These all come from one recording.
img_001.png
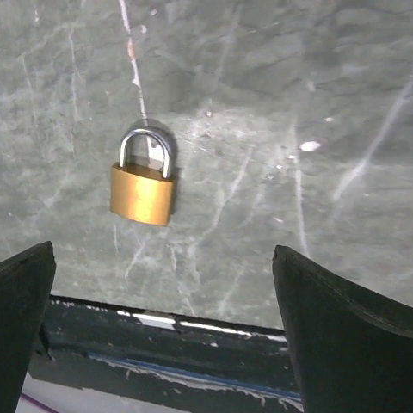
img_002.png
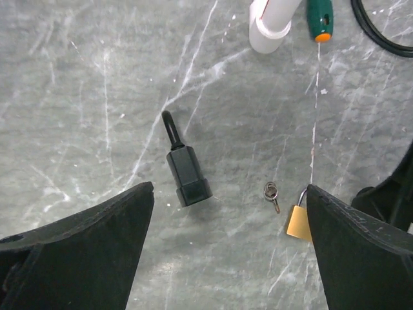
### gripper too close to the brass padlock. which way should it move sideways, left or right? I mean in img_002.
left

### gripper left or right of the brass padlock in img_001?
right

